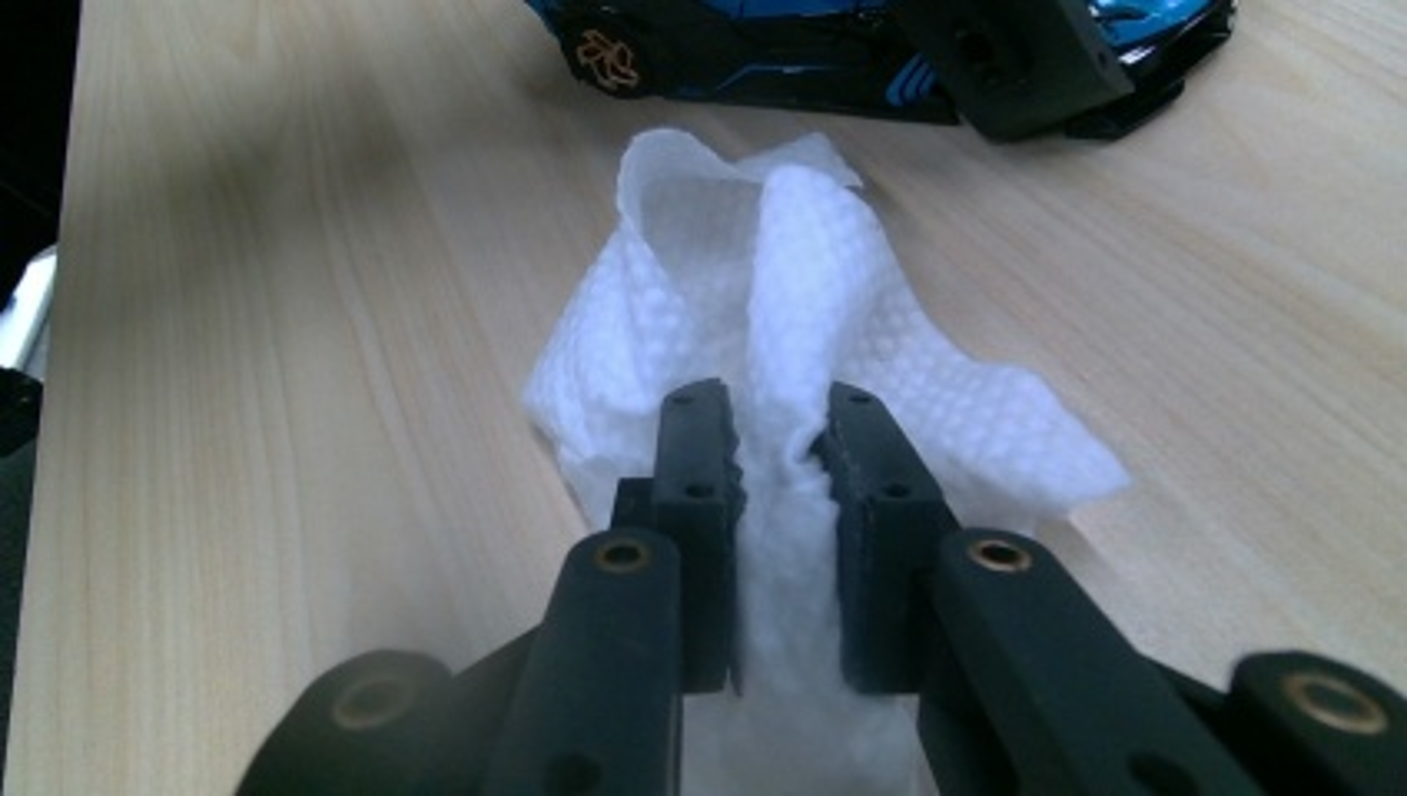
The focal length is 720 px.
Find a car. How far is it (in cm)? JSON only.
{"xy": [1017, 67], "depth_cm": 12.4}
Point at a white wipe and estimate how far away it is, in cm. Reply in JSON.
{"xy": [788, 320], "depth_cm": 9.5}
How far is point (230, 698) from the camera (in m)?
0.123
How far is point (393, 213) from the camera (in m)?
0.180
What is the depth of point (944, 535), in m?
0.070
